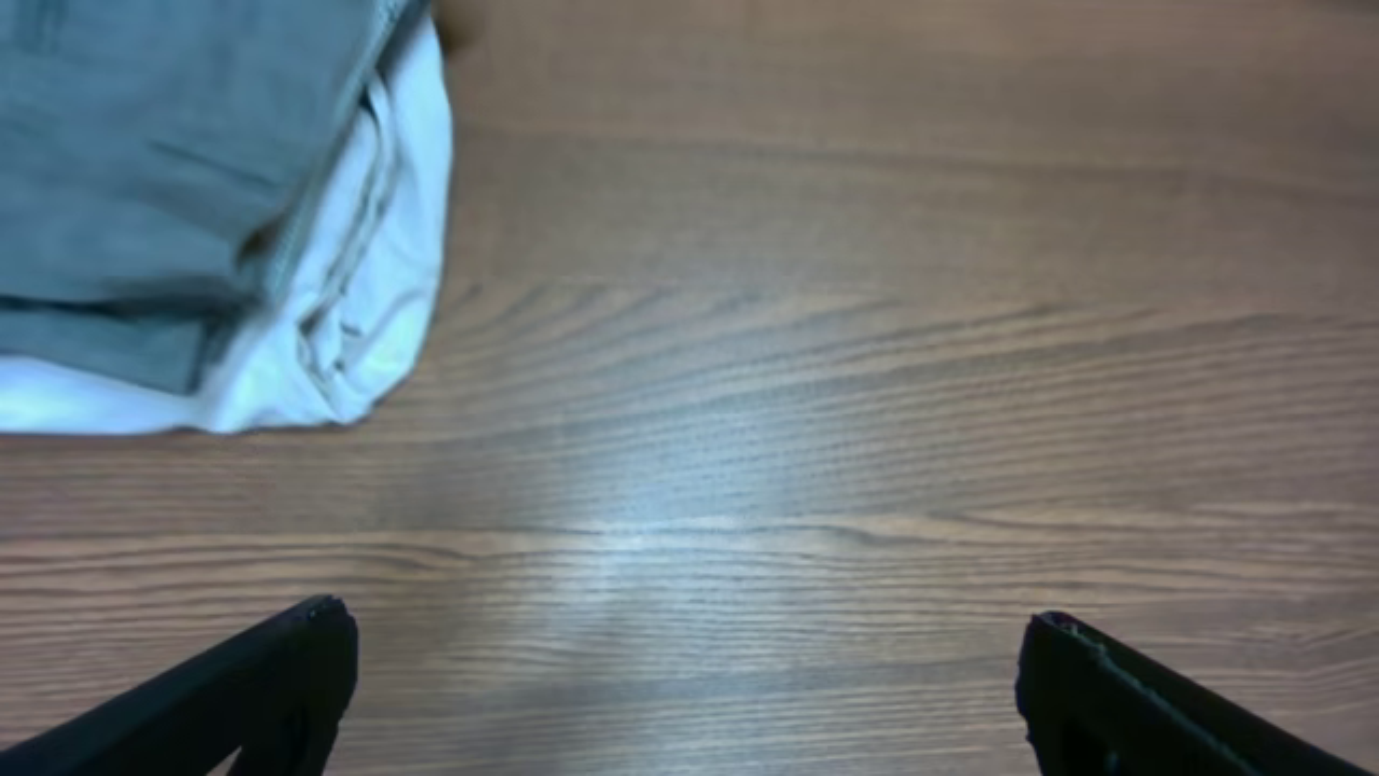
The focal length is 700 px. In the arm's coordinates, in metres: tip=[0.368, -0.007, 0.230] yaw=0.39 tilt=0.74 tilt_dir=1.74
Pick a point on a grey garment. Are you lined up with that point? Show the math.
Grey garment: at (179, 100)
Going straight down, the gripper lands at: (587, 592)
Offset right in the image ≈ -0.159 m
Offset up in the image ≈ 0.171 m
Image right, in the arm's axes = (cos(yaw), sin(yaw)) = (cos(0.39), sin(0.39)) = (0.925, 0.380)
Image up, in the arm's axes = (-sin(yaw), cos(yaw)) = (-0.380, 0.925)
Move = offset right * image right + offset up * image up = -0.159 * (0.925, 0.380) + 0.171 * (-0.380, 0.925) = (-0.212, 0.098) m
Target = tip + move = (0.368, -0.007) + (-0.212, 0.098) = (0.156, 0.091) m
Distance to move = sqrt((-0.212)^2 + 0.098^2) = 0.234 m
Lined up (within 0.02 m)? 0.234 >= 0.02, so no
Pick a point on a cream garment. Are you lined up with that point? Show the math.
Cream garment: at (324, 352)
Going straight down, the gripper lands at: (587, 592)
Offset right in the image ≈ -0.120 m
Offset up in the image ≈ 0.100 m
Image right, in the arm's axes = (cos(yaw), sin(yaw)) = (cos(0.39), sin(0.39)) = (0.925, 0.380)
Image up, in the arm's axes = (-sin(yaw), cos(yaw)) = (-0.380, 0.925)
Move = offset right * image right + offset up * image up = -0.120 * (0.925, 0.380) + 0.100 * (-0.380, 0.925) = (-0.149, 0.047) m
Target = tip + move = (0.368, -0.007) + (-0.149, 0.047) = (0.219, 0.040) m
Distance to move = sqrt((-0.149)^2 + 0.047^2) = 0.156 m
Lined up (within 0.02 m)? 0.156 >= 0.02, so no
